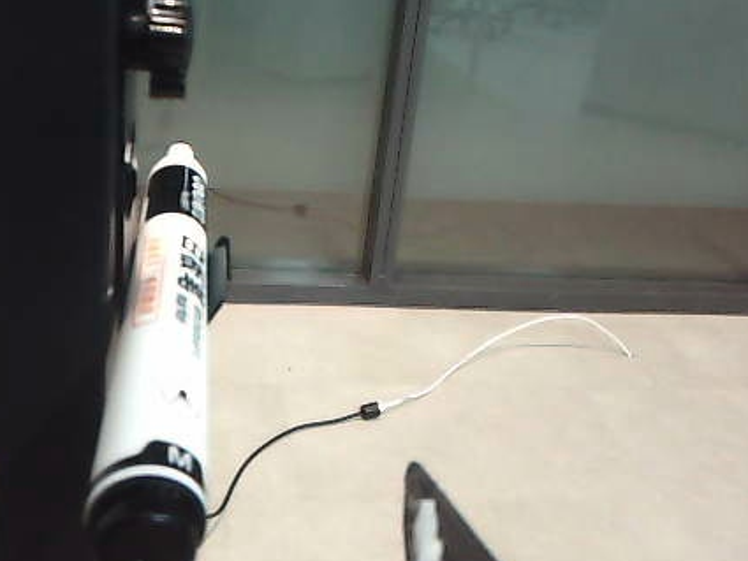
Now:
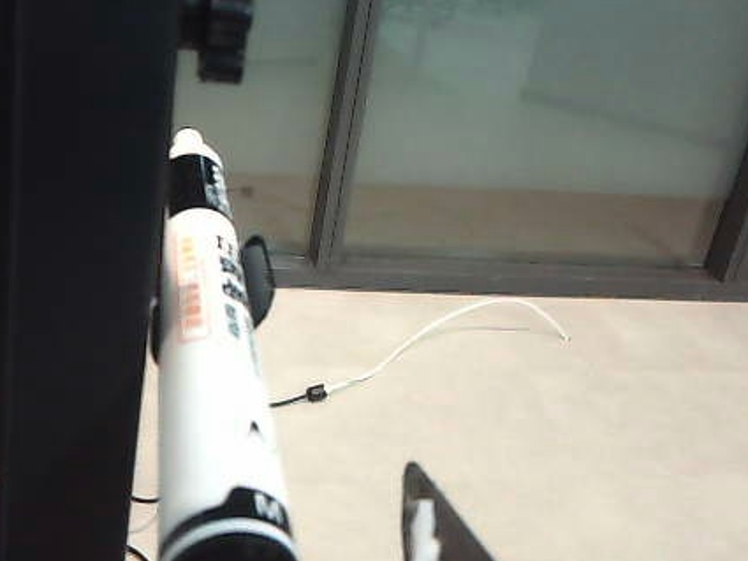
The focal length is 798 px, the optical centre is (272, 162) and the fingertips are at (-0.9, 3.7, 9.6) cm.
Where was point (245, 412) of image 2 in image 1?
[177, 382]
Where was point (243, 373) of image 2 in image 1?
[182, 352]
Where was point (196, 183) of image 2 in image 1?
[174, 191]
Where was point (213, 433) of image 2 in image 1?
[144, 399]
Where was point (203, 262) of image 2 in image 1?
[165, 259]
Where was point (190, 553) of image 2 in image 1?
[109, 492]
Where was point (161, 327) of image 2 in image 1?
[123, 317]
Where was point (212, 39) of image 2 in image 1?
[155, 61]
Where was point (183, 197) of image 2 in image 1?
[160, 204]
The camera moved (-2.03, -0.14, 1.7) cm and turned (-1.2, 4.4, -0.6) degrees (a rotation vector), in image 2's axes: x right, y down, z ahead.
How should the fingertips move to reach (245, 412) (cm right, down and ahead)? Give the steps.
Same point in image 1: (177, 382)
Lens distortion: small
With the camera's turn undone = (177, 382) rotated by (1.2, -4.4, 0.6) degrees = (113, 365)
Parallax in x = 113 - 245 = -132 px
Pixels from centre = 113 - 272 = -159 px
Depth = (focal length * move right - pixels from centre * move ahead) / parallax = (798 * (-2.03) - (-159) * 1.7) / (-132) = (-1619.94 - (-270.3)) / (-132) = -1349.64 / (-132) = 10.2 cm
Right of the camera = (x - centre x) * depth / focal length = (245 - 272) * 10.2 / 798 = -0.3 cm
Down from the camera = (y - centre y) * depth / focal length = (412 - 162) * 10.2 / 798 = 3.2 cm
Offset = (right, down, depth) - fingertips = (-0.3, 3.2, 10.2) - (-0.9, 3.7, 9.6) = (0.6, -0.5, 0.6) cm
Between the fingers? maybe
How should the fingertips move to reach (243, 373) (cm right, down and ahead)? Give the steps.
Same point in image 1: (182, 352)
Lens distortion: small
With the camera's turn undone = (182, 352) rotated by (1.2, -4.4, 0.6) degrees = (118, 335)
Parallax in x = 118 - 243 = -125 px
Pixels from centre = 118 - 272 = -154 px
Depth = (focal length * move right - pixels from centre * move ahead) / parallax = (798 * (-2.03) - (-154) * 1.7) / (-125) = (-1619.94 - (-261.8)) / (-125) = -1358.14 / (-125) = 10.9 cm
Right of the camera = (x - centre x) * depth / focal length = (243 - 272) * 10.9 / 798 = -0.4 cm
Down from the camera = (y - centre y) * depth / focal length = (373 - 162) * 10.9 / 798 = 2.9 cm
Offset = (right, down, depth) - fingertips = (-0.4, 2.9, 10.9) - (-0.9, 3.7, 9.6) = (0.5, -0.8, 1.3) cm
Between the fingers? no
